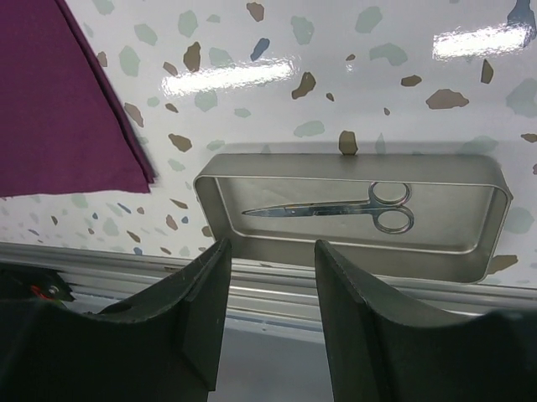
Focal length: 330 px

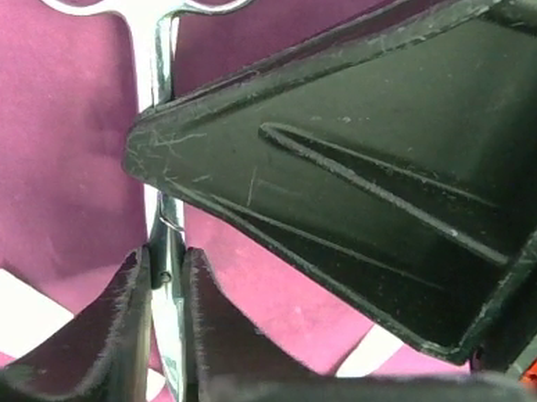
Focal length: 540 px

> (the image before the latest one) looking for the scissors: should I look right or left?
right
